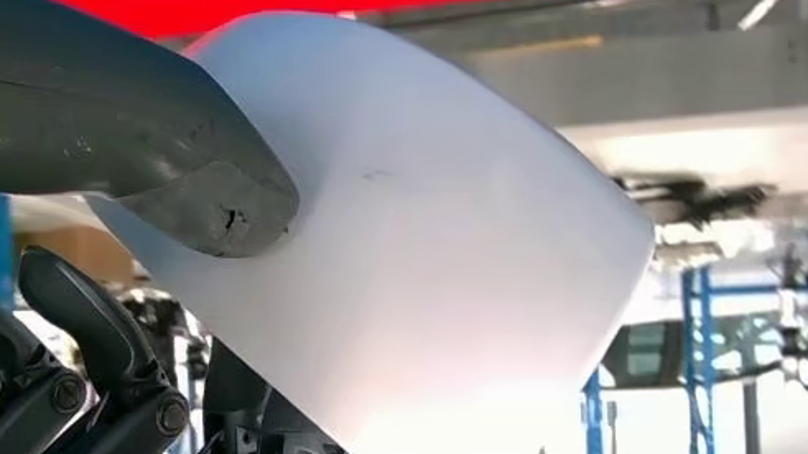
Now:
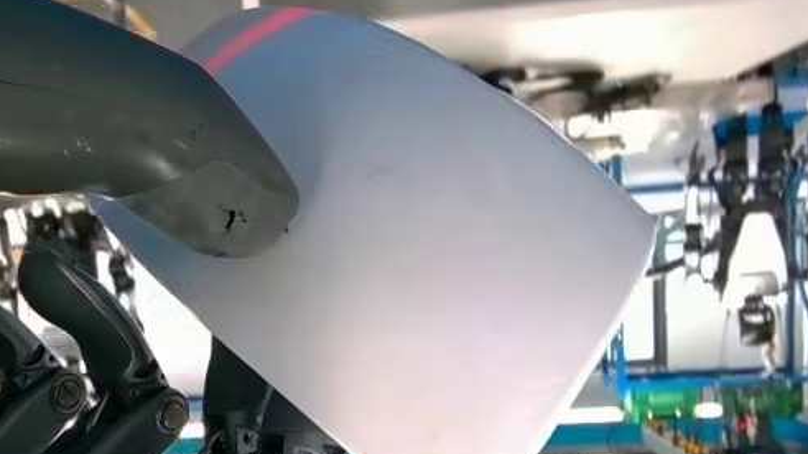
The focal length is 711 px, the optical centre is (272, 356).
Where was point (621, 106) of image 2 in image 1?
[721, 214]
